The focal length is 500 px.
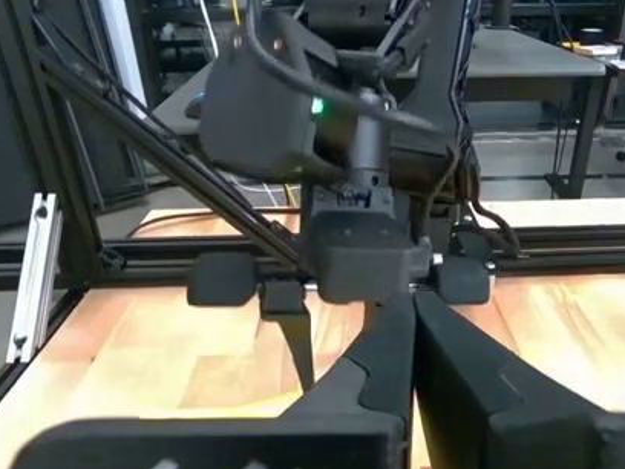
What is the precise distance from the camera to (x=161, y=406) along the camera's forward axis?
0.390 m

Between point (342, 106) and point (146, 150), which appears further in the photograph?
point (146, 150)

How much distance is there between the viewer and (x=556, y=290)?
1.572 feet

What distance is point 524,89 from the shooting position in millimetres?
918

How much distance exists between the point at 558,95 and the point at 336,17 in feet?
2.667

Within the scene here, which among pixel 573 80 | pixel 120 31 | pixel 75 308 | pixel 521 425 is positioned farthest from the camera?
pixel 120 31

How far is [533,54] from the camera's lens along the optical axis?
1055mm

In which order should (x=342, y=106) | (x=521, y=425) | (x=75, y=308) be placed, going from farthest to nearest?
(x=75, y=308) → (x=342, y=106) → (x=521, y=425)

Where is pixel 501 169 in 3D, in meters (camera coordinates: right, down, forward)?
(1.013, -0.348, 2.560)

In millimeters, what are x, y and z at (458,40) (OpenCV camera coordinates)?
(95, -126, 312)

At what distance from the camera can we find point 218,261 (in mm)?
293

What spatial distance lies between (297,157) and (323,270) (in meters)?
0.064

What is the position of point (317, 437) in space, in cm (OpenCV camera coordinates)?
(0.0, 1.4, 3.5)

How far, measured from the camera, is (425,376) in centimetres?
8.6

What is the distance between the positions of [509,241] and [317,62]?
339 millimetres

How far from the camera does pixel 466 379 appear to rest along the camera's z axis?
0.065 meters

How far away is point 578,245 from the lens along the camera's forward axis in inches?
21.09

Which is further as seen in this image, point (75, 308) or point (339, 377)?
point (75, 308)

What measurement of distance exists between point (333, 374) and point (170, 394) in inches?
14.37

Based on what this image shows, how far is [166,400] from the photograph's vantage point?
39.4 cm

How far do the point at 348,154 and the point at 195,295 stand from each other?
11.7 centimetres

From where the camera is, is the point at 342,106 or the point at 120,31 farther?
the point at 120,31

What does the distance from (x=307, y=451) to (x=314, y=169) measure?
22.8cm
